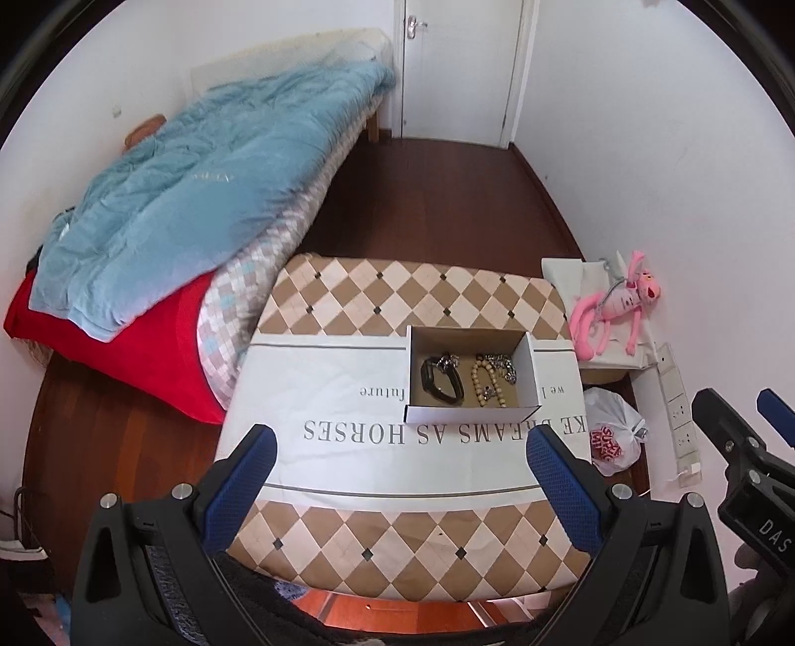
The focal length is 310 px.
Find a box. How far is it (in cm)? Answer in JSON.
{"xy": [423, 342], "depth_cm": 45.3}
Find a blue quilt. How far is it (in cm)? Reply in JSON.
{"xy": [202, 185], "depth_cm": 46.9}
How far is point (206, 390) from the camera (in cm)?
51.8
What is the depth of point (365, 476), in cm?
37.5
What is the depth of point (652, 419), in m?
0.697
